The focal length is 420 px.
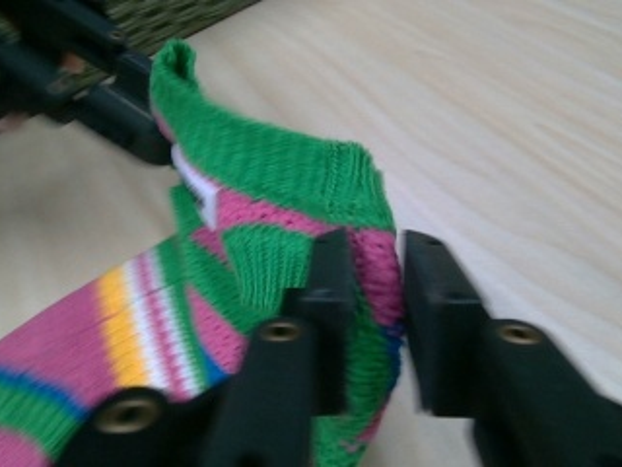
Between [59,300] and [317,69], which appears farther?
[317,69]

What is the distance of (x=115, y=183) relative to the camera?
268mm

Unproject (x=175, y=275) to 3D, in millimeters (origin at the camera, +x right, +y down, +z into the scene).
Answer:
(-67, 21, 213)

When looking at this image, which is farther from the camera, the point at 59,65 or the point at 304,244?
the point at 59,65

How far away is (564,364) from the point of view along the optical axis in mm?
59

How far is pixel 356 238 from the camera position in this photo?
124 mm

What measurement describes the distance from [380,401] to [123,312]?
14.6 centimetres

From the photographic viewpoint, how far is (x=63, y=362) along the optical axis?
20.0cm

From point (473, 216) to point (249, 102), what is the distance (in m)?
0.164

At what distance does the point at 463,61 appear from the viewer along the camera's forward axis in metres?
0.262

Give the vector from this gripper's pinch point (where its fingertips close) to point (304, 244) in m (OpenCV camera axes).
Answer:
(-0.016, -0.003, 0.025)

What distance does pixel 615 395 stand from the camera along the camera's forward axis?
153 mm

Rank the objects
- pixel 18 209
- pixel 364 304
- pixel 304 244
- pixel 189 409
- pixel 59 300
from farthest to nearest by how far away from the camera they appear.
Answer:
pixel 18 209 > pixel 59 300 > pixel 304 244 > pixel 364 304 > pixel 189 409

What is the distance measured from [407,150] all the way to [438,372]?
17.7 cm

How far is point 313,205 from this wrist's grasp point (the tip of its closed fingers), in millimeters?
37

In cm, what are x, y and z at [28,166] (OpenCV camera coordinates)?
(-19.2, -4.6, 29.5)

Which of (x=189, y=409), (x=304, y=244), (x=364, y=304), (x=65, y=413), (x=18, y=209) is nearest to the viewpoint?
(x=189, y=409)

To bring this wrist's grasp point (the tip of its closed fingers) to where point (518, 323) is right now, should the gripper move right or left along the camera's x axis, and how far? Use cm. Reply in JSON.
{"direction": "right", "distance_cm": 2.0}

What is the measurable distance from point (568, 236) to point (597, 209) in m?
0.022

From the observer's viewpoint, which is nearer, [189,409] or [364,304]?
[189,409]

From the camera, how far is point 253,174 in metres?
0.158

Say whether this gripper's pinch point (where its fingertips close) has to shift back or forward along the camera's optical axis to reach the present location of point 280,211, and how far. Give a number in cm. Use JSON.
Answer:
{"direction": "forward", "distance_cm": 3.7}

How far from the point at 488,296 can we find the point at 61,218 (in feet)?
0.805

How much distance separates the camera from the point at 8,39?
0.179 metres

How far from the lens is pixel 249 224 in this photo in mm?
154

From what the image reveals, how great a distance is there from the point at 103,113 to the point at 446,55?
0.675 feet

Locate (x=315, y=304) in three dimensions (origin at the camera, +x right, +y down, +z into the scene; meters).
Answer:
(0.001, 0.012, 0.074)
